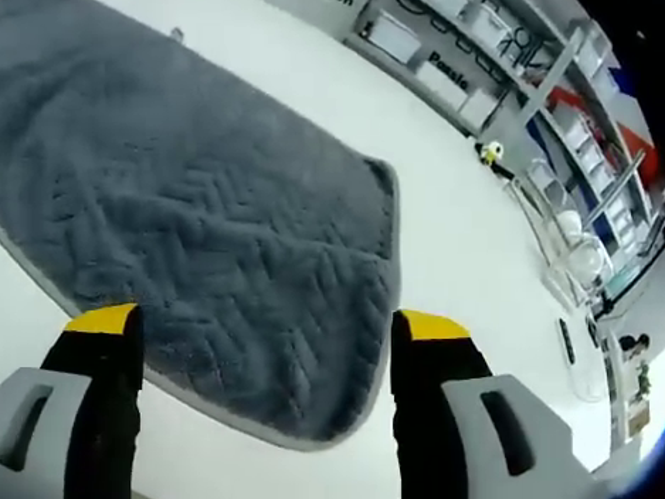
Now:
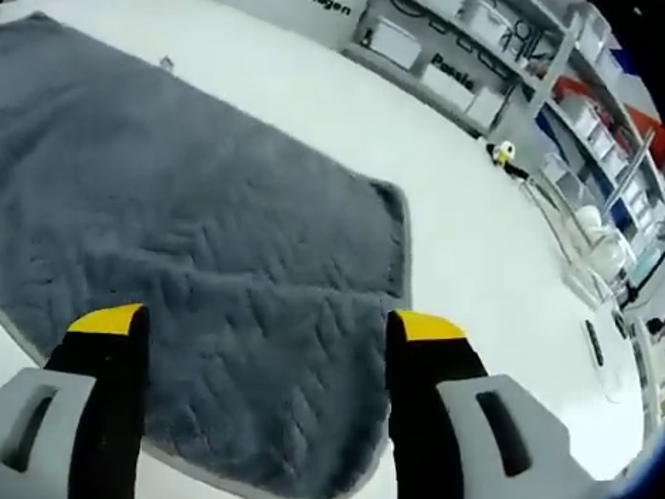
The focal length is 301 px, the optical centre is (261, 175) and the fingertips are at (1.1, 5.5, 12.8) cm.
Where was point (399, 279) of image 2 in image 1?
[388, 245]
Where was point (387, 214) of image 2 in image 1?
[379, 189]
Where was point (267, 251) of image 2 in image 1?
[271, 206]
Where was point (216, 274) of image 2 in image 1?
[227, 221]
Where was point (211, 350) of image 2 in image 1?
[224, 291]
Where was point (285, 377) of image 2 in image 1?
[290, 317]
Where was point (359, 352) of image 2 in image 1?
[354, 300]
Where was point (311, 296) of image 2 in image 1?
[311, 247]
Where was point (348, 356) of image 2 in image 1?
[344, 303]
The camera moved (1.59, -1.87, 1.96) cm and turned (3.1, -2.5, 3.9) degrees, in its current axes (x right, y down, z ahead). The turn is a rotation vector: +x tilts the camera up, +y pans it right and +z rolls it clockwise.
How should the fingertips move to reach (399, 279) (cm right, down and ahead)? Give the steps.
In image 1: (388, 245)
Lens distortion: too large to triangulate
Depth by eye ≈ 21.9 cm
Right of the camera ≈ 11.4 cm
Down from the camera ≈ 8.6 cm
From the fingertips = (right, down, depth) - fingertips = (11.4, 8.6, 21.9) - (1.1, 5.5, 12.8) = (10.3, 3.1, 9.1) cm
Would the fingertips close on that exact spot? no
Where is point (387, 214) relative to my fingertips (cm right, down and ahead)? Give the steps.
In image 1: (379, 189)
Lens distortion: too large to triangulate
Depth by eye ≈ 29.7 cm
Right of the camera ≈ 13.4 cm
Down from the camera ≈ 4.1 cm
From the fingertips = (right, down, depth) - fingertips = (13.4, 4.1, 29.7) - (1.1, 5.5, 12.8) = (12.3, -1.4, 16.9) cm
Would the fingertips close on that exact spot? no
